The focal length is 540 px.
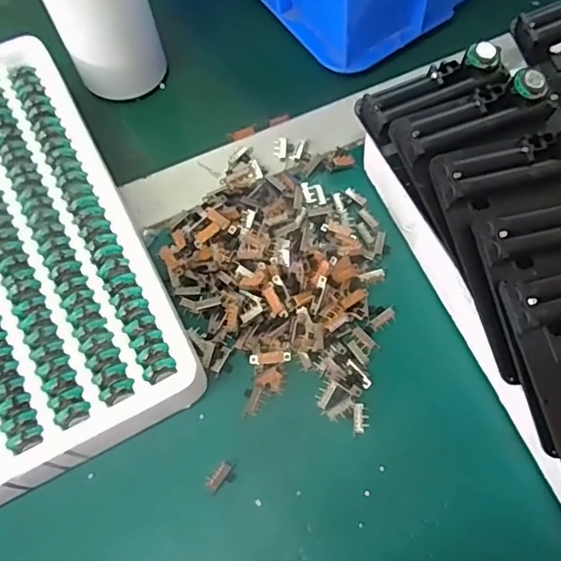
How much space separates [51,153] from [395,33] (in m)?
0.27

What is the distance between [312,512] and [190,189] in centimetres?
22.5

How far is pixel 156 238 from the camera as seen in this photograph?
1.202 ft

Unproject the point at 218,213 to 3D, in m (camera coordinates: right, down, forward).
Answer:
(-0.038, -0.041, 0.353)

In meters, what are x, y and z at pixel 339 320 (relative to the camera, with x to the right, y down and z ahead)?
(0.037, 0.025, 0.318)

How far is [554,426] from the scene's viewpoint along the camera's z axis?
24.5 cm

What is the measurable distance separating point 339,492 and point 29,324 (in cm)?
19.7

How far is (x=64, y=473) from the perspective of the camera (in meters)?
0.30

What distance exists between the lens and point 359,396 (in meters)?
0.30

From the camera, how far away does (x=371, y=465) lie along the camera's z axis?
291 millimetres

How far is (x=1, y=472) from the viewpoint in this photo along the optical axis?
278 mm

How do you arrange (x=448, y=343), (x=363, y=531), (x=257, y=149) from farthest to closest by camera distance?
(x=257, y=149), (x=448, y=343), (x=363, y=531)

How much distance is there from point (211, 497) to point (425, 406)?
130 millimetres

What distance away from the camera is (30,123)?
1.250 ft

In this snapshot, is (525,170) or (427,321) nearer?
(525,170)

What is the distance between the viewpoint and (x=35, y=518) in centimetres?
29.9

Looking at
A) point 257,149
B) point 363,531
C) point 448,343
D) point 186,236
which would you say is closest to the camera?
point 363,531

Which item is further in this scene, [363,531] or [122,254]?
[122,254]

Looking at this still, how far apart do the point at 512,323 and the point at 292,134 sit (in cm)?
21.1

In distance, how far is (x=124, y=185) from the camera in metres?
0.38

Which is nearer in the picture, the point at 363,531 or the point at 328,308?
the point at 363,531

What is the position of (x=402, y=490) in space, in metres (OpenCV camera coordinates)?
(0.068, 0.116, 0.284)

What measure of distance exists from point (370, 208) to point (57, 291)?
0.20 meters
